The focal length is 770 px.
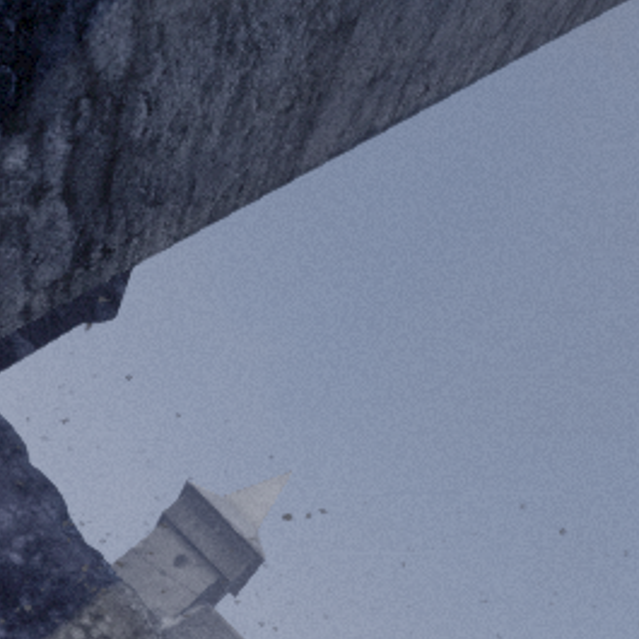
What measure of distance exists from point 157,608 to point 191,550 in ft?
8.63

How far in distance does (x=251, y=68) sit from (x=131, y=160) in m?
0.46

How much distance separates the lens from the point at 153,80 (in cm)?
209

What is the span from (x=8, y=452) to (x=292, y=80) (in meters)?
6.45

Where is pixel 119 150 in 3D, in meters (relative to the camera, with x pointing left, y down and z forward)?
(0.52, -0.42, 2.18)

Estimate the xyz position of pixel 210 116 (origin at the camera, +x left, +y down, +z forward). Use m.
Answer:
(0.31, -0.57, 2.41)

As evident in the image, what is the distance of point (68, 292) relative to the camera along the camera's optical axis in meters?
2.47

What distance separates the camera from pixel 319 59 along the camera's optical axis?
2663 mm

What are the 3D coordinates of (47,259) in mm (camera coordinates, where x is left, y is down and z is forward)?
(756, -146, 2260)

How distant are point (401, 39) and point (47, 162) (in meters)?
1.57

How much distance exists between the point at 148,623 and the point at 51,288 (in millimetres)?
5686

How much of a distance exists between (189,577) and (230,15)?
94.7 ft

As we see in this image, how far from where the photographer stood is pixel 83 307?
605cm

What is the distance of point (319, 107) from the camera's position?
2905 mm

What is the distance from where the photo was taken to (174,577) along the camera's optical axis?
1116 inches

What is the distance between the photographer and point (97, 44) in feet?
6.08

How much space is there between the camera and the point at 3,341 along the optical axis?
18.5ft

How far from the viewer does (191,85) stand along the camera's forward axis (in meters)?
2.23
